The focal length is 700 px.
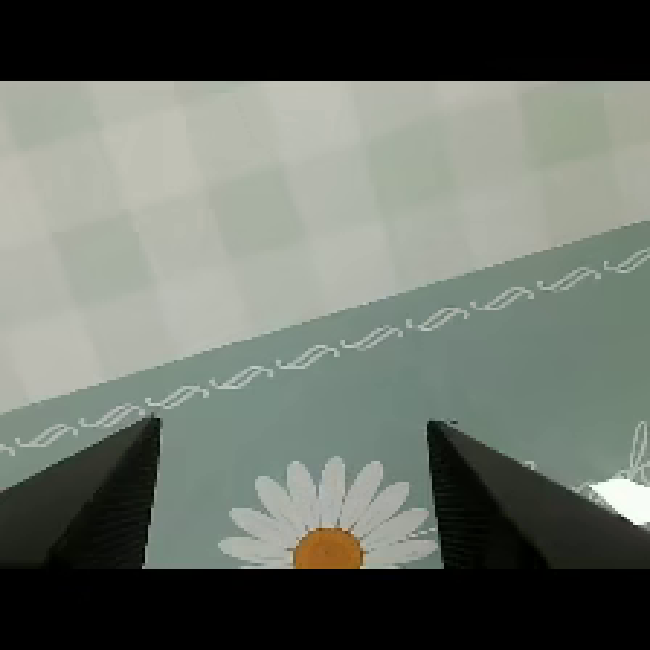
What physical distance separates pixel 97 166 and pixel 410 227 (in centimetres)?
15.4

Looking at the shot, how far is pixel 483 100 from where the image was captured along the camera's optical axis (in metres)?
0.333

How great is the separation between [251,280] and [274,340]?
3.3 centimetres

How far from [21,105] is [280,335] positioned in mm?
162

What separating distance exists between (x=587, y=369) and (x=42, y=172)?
29.1cm

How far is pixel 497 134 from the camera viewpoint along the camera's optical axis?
337mm

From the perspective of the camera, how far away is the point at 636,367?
36.8cm

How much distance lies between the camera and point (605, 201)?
34.8 centimetres

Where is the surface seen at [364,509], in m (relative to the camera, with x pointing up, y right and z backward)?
(-0.094, 0.033, -0.377)

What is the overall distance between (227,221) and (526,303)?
15.7 cm

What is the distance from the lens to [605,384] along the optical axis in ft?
1.211

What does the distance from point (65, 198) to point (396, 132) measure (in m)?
0.161

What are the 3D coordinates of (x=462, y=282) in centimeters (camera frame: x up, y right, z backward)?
(2.7, 8.1, -35.3)

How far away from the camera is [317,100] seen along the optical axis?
0.329 metres

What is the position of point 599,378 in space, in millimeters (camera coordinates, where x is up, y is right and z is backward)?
(-22, 156, -368)

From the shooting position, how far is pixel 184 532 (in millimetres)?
374

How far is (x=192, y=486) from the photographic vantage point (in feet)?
1.208

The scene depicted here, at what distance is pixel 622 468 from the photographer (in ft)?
1.249
